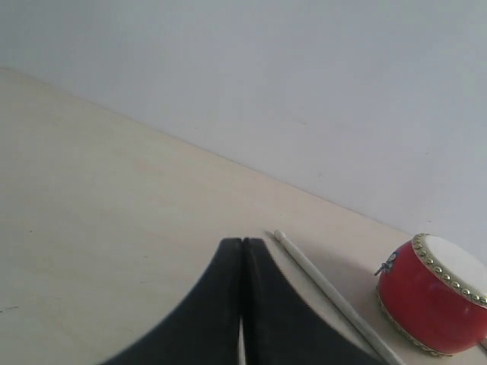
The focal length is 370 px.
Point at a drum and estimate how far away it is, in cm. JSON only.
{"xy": [431, 287], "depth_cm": 44.3}
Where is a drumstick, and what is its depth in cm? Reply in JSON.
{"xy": [370, 336], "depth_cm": 43.5}
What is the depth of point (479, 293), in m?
0.43
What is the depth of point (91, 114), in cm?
63.1
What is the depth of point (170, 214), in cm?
48.3
